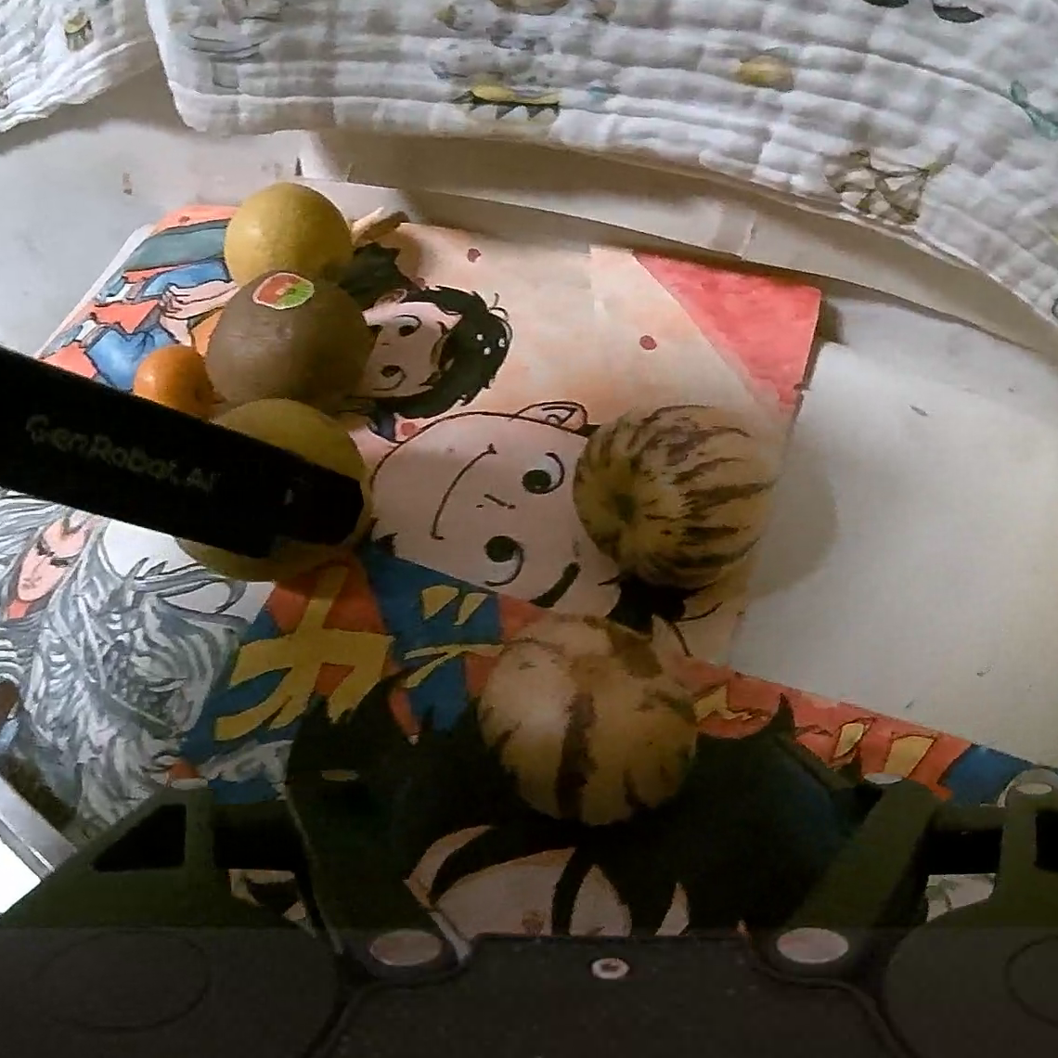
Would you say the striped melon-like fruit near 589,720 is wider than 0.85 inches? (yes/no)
Yes

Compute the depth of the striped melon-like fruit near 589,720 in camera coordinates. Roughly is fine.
It's 6 inches away.

